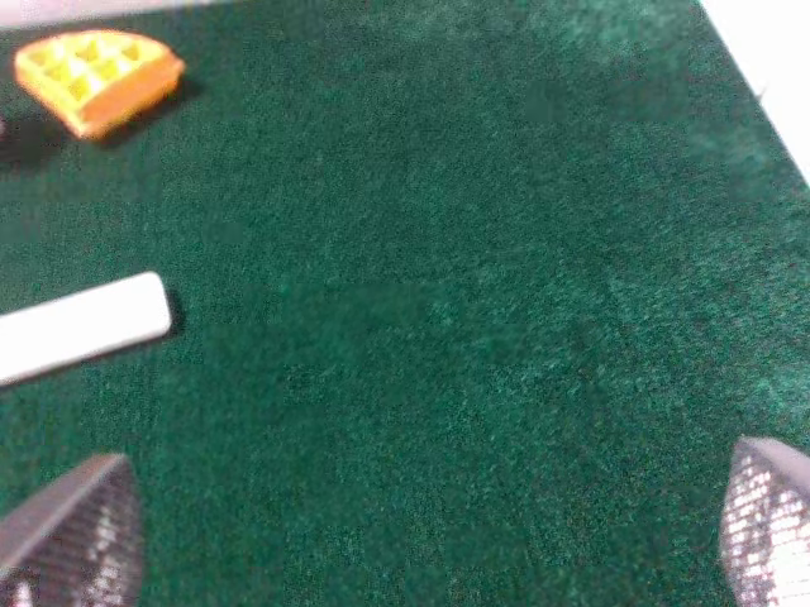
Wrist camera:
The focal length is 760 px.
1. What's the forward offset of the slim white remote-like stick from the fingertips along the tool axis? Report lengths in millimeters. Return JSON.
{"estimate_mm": 306}
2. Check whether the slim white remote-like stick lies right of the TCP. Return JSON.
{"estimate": false}
